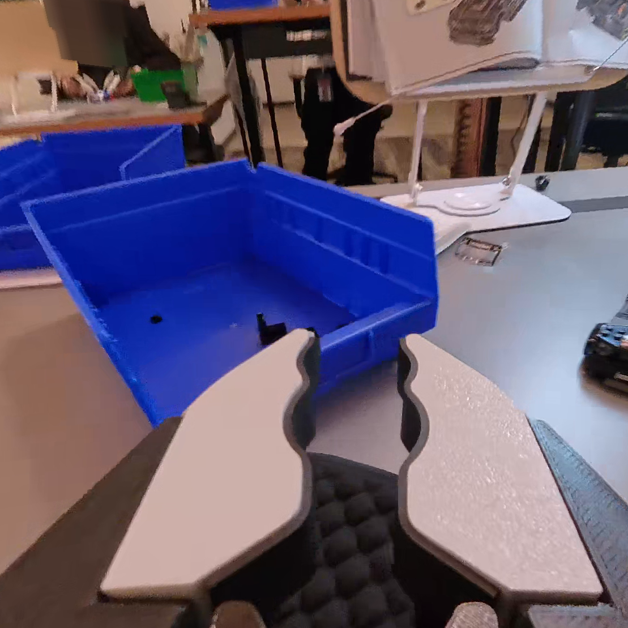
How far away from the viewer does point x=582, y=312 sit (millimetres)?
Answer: 374 millimetres
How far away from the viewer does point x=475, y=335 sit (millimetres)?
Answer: 363 millimetres
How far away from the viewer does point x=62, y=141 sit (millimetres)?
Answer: 782 millimetres
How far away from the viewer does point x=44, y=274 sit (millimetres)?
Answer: 562 millimetres
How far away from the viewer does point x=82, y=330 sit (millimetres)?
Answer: 443 millimetres
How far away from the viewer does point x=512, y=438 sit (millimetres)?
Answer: 82 millimetres
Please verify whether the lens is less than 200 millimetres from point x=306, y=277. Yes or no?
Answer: no
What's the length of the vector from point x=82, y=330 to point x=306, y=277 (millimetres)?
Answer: 210 millimetres
